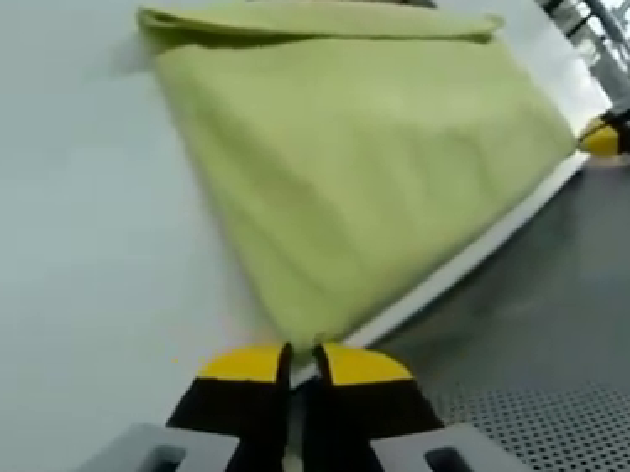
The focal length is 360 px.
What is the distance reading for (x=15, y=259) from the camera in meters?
0.101

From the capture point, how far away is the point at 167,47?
15.5 cm

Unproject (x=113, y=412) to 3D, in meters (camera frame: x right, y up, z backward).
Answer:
(-0.070, -0.065, -0.101)

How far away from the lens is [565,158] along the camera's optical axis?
277mm

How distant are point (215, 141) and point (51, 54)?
0.107m

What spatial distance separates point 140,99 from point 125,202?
0.053 metres

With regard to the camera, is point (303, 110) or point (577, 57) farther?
point (577, 57)

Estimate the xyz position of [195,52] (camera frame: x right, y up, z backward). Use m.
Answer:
(-0.061, 0.093, -0.158)

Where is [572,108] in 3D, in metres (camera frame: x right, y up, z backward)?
(0.369, 0.167, -0.386)

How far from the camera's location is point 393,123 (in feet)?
0.609

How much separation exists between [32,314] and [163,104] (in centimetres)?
10.9

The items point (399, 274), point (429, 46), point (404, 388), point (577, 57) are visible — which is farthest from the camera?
point (577, 57)

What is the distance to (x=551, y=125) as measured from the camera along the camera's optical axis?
0.274 m

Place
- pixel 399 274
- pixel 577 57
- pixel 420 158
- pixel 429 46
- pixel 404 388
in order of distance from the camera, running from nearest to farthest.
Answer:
pixel 404 388 → pixel 399 274 → pixel 420 158 → pixel 429 46 → pixel 577 57

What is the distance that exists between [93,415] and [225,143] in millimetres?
124

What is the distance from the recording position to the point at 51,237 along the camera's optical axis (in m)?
0.110

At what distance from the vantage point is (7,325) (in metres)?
0.092

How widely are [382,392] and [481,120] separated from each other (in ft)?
0.697

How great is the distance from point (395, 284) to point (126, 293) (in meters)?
0.108

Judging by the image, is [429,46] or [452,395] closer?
[452,395]

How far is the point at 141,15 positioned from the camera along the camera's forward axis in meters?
0.143

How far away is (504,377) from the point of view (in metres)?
0.177
